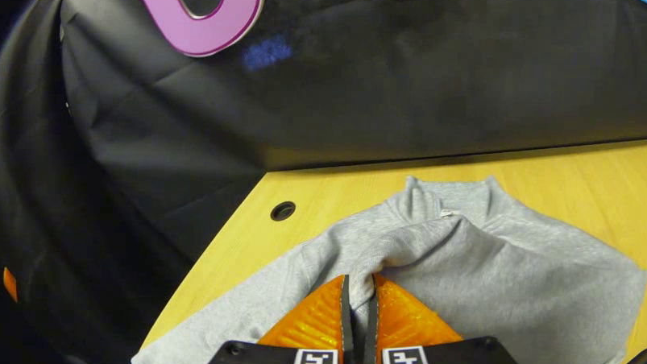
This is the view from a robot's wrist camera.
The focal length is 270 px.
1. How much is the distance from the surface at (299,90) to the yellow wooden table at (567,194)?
48.8 cm
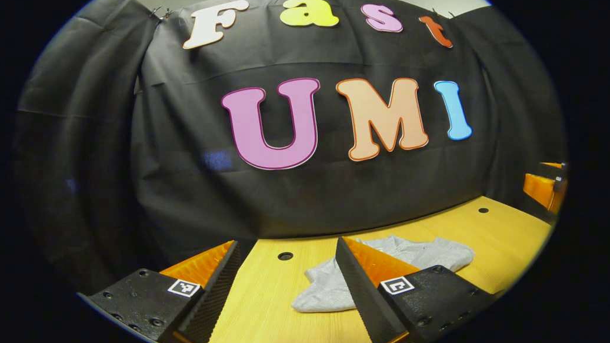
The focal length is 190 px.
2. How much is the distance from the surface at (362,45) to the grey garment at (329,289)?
85.2 cm
